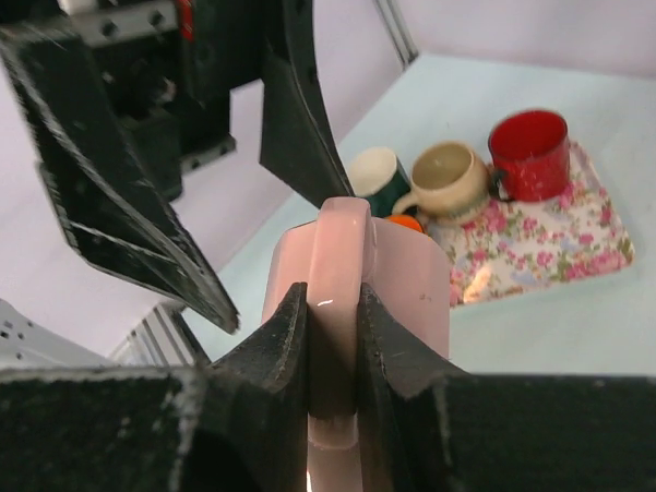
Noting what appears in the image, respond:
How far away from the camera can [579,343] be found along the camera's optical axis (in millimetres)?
428

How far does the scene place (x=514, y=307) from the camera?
1.585 ft

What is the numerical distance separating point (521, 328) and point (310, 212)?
41.3cm

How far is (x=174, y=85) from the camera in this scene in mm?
202

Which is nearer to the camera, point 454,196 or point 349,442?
point 349,442

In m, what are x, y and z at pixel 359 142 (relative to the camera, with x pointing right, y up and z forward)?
(0.060, 0.195, 0.802)

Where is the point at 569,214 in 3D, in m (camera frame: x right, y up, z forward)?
(0.293, 0.038, 0.508)

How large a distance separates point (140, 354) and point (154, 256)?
2.252 feet

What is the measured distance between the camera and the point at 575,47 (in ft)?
2.000

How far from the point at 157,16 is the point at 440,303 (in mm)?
166

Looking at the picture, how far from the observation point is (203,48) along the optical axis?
0.189 meters

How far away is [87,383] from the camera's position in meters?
0.034

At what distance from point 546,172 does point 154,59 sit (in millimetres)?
448

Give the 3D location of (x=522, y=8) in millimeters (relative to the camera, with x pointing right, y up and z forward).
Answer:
(292, 357, 625)

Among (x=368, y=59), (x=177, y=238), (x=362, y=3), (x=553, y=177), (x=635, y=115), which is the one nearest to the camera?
(x=177, y=238)

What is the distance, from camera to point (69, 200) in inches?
6.75

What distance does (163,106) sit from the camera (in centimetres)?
20.4

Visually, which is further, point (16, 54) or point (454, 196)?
point (454, 196)

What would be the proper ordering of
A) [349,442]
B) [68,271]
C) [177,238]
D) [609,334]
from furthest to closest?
[68,271] > [609,334] > [177,238] > [349,442]

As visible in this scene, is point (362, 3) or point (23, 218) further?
point (362, 3)

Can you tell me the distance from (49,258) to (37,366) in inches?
14.12

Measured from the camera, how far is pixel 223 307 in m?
0.173
